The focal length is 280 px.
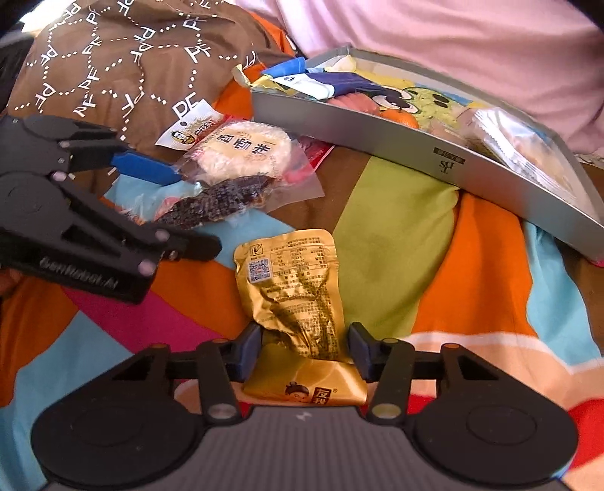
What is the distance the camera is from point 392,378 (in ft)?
0.229

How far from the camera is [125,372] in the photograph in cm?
6.7

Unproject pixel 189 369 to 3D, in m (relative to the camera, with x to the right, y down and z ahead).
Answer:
(-0.038, 0.035, 0.081)

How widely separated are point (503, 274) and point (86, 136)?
11.31 inches

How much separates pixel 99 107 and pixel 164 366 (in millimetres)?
264

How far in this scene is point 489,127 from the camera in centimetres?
14.3

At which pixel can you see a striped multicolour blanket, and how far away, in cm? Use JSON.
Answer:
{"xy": [396, 234], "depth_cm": 17.4}

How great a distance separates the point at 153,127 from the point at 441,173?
258 mm

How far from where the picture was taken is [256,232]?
0.583ft

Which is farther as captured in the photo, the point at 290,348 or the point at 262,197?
the point at 262,197

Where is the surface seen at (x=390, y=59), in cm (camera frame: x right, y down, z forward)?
(12.4, -29.6, 31.7)

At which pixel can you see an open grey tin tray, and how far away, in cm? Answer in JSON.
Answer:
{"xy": [378, 140], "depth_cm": 18.9}

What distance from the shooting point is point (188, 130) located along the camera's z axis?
0.238 m

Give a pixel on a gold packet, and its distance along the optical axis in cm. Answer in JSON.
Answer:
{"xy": [290, 280], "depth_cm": 14.4}

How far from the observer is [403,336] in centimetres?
15.0

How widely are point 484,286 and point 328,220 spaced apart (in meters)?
0.111

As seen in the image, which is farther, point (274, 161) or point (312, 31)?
point (312, 31)

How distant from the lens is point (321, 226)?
6.99 inches

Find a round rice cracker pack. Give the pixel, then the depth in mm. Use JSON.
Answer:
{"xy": [245, 150], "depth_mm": 188}

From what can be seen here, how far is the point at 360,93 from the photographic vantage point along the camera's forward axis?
0.751ft
